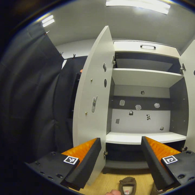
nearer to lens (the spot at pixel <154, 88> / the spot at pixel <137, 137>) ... The spot at pixel <137, 137>
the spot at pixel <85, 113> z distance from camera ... 222 mm
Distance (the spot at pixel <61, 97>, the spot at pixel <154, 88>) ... 996 mm
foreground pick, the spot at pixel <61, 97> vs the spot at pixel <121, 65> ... The spot at pixel <121, 65>
